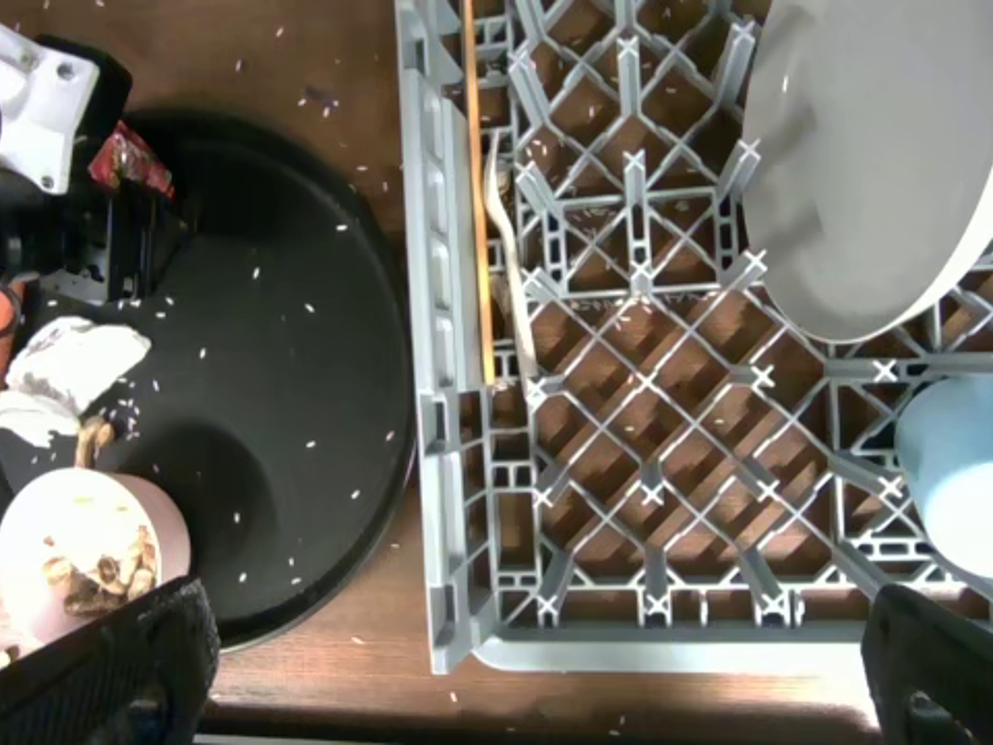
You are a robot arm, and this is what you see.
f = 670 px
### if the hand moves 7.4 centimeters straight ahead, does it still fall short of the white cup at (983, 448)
yep

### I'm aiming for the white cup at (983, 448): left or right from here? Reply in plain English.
Going by the photo, right.

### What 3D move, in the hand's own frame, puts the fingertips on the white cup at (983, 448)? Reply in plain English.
Move the gripper 19.8 centimeters to the right, 8.1 centimeters down and 18.1 centimeters forward.

